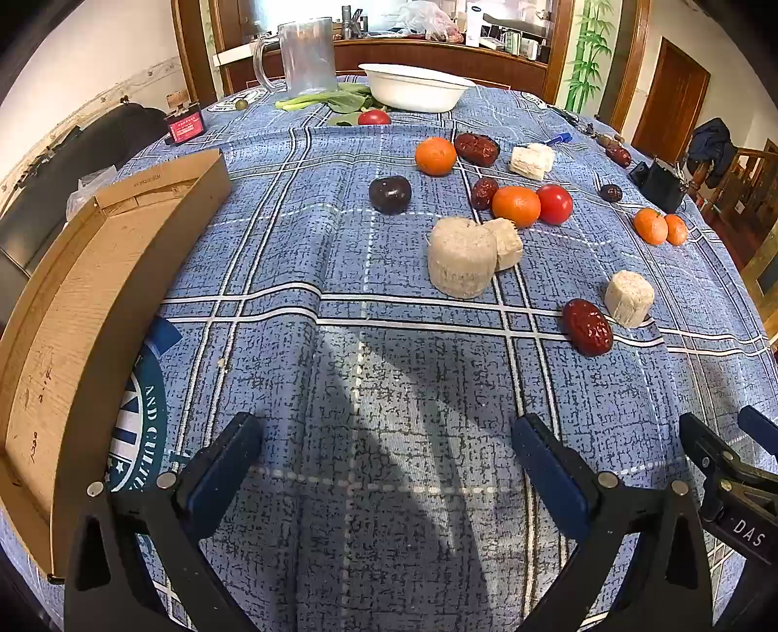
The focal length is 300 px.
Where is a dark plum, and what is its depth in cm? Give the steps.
Location: (389, 195)
Endpoints: (368, 199), (412, 192)
Apparent size = sqrt((412 - 368)^2 + (199 - 192)^2) = 45 px
True size ≈ 2.8 cm
Depth = focal length * true size / apparent size = 300 * 2.8 / 45 = 18.7 cm
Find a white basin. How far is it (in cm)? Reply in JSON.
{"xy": [416, 86], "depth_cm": 25.9}
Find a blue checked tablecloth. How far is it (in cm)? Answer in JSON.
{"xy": [389, 389], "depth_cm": 12.1}
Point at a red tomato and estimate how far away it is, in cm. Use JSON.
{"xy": [555, 204], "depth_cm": 16.6}
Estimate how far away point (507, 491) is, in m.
0.096
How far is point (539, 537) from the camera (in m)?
0.083
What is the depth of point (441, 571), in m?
0.080
